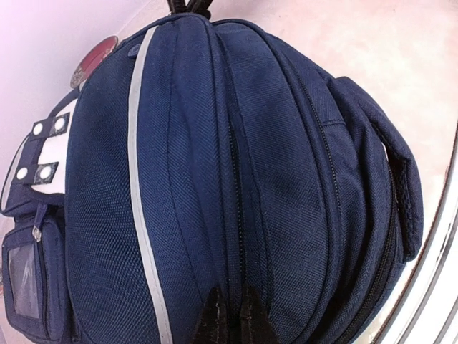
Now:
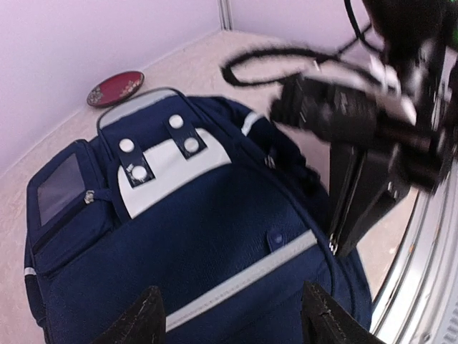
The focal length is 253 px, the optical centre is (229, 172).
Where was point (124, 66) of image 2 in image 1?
[100, 36]
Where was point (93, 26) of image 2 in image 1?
[51, 12]
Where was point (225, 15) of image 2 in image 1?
out of view
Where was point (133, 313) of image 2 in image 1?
on the gripper
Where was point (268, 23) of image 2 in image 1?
out of view
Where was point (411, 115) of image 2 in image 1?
out of view
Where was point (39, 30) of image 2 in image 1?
out of view
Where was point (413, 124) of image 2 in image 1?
out of view
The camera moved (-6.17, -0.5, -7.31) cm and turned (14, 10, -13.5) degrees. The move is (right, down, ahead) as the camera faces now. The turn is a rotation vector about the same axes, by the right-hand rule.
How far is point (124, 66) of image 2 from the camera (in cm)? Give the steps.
Match in image 1: (100, 36)
Lens distortion: too large to triangulate
Estimated depth ≈ 63.4 cm
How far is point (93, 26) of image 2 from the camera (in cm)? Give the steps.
Match in image 1: (51, 12)
Lens distortion: too large to triangulate
Estimated depth ≈ 50.6 cm
